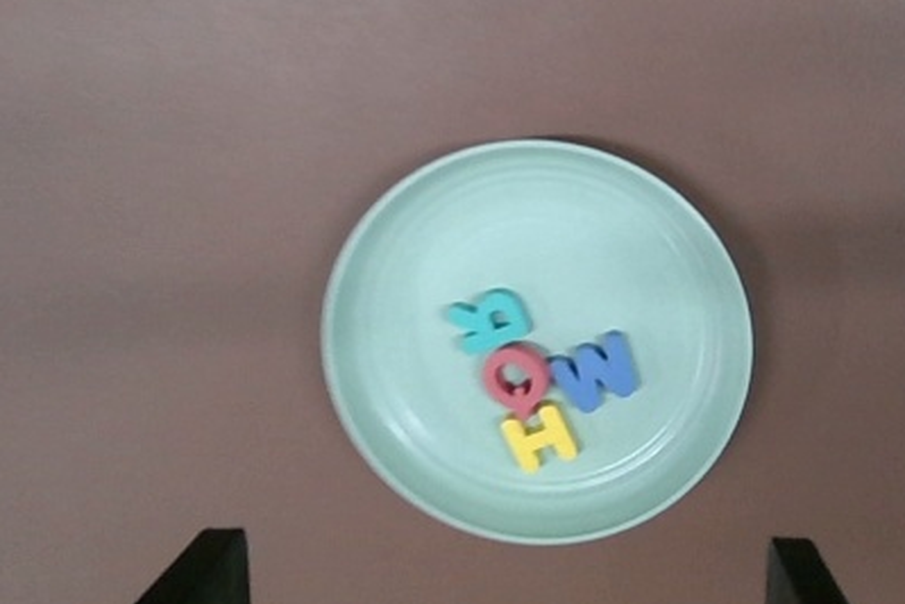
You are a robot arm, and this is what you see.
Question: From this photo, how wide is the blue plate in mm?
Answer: I'd estimate 199 mm.

